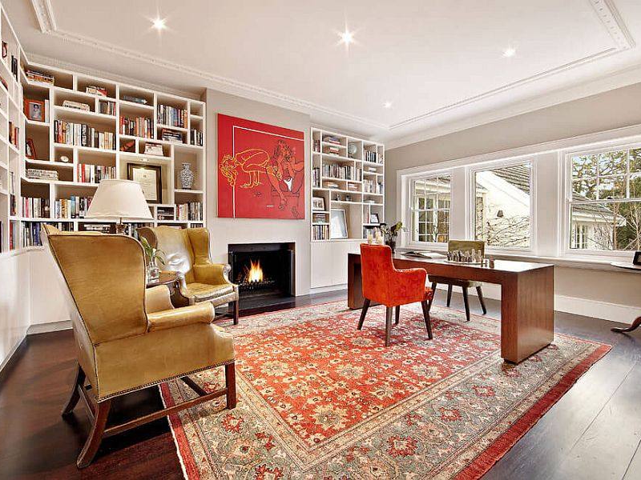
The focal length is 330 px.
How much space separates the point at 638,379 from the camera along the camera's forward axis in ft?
7.14

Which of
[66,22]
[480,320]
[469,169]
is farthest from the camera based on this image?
[469,169]

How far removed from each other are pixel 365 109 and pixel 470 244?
250 centimetres

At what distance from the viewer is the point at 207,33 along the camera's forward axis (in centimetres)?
302

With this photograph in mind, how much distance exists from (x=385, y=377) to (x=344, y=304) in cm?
216

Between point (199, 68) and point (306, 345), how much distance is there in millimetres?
3212

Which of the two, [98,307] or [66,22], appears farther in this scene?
[66,22]

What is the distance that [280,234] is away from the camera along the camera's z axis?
191 inches

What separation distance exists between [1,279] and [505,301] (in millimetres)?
3728

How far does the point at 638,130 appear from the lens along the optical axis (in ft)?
11.2

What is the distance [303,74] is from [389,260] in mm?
2444

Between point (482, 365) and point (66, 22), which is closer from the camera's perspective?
point (482, 365)

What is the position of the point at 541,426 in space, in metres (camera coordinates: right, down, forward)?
(1.16, 0.98, 1.68)

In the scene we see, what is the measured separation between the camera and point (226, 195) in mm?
4321

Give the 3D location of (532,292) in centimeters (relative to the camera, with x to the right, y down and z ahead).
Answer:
(171, 42, 258)

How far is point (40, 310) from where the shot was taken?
10.9 ft

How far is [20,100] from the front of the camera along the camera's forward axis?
3.16 metres

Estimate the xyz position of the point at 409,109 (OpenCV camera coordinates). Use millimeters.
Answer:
(1332, -1943, 4813)

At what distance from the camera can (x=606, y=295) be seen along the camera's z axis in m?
3.67

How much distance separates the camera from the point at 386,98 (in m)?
4.44

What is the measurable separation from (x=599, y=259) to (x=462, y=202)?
77.7 inches

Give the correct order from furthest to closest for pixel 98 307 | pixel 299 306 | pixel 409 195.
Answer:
1. pixel 409 195
2. pixel 299 306
3. pixel 98 307

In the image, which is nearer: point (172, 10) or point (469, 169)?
point (172, 10)
